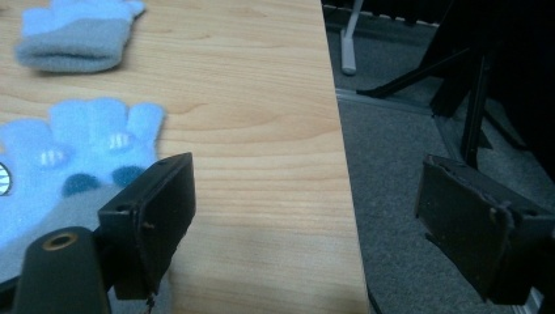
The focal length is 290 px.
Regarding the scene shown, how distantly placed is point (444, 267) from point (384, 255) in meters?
0.171

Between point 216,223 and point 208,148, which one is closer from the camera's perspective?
point 216,223

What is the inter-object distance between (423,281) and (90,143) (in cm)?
84.6

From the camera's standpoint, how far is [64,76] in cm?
18.6

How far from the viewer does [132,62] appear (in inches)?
8.13

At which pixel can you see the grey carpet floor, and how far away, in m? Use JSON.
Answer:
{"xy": [407, 149], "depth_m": 1.095}

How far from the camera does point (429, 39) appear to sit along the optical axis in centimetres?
187.4

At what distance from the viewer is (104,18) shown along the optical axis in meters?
0.220

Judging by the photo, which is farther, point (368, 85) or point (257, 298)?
point (368, 85)

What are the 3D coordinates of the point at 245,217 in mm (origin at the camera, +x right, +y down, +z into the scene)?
(-15, 28, 132)

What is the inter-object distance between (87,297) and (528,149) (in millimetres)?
1578

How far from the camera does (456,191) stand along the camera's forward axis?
0.073m

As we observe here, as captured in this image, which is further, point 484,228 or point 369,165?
point 369,165

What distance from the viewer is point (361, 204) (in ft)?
2.919

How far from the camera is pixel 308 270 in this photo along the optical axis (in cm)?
11.9

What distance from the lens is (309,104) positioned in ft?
0.649

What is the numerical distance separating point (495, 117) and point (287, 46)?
1460 mm

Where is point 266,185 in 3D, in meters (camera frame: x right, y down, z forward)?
(-0.005, 0.015, 0.146)
